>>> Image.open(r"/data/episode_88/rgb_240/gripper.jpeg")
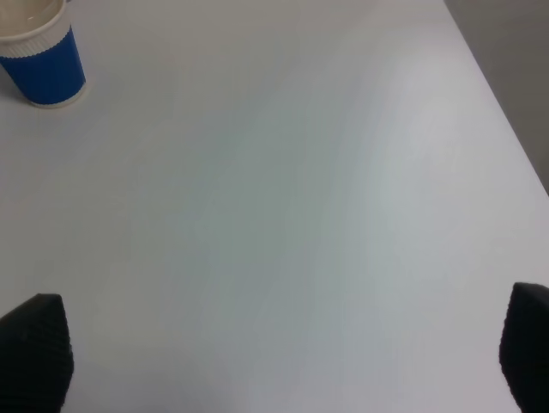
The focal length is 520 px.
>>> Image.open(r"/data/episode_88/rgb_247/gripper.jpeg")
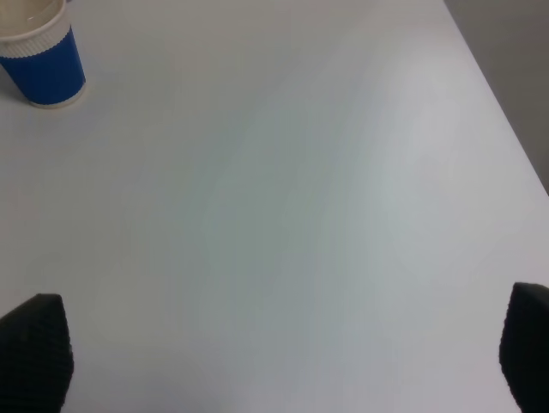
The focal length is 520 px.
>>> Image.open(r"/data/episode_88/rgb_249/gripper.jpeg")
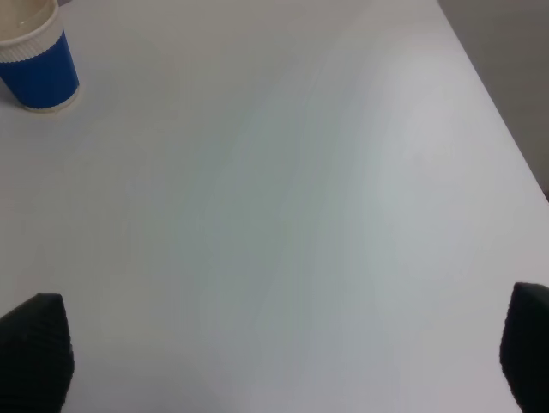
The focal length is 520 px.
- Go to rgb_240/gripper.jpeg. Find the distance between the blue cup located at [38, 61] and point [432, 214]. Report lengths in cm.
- 33.9 cm
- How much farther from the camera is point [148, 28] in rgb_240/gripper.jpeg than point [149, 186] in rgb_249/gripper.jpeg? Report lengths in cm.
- 12.6 cm
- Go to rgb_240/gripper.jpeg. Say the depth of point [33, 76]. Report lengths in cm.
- 43.9 cm
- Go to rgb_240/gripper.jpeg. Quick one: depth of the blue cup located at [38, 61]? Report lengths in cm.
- 42.9 cm
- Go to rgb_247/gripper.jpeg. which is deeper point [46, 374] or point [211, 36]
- Point [211, 36]
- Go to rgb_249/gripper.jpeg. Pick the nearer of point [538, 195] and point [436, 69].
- Point [538, 195]
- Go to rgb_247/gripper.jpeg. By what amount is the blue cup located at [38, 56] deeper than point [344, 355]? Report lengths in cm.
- 9.7 cm
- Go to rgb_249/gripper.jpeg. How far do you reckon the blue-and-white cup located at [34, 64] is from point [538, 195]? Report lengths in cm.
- 41.3 cm
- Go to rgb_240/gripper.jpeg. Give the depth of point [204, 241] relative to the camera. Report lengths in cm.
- 38.2 cm
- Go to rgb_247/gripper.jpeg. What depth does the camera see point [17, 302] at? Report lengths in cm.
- 35.7 cm
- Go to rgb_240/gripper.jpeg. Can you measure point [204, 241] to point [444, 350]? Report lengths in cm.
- 18.0 cm
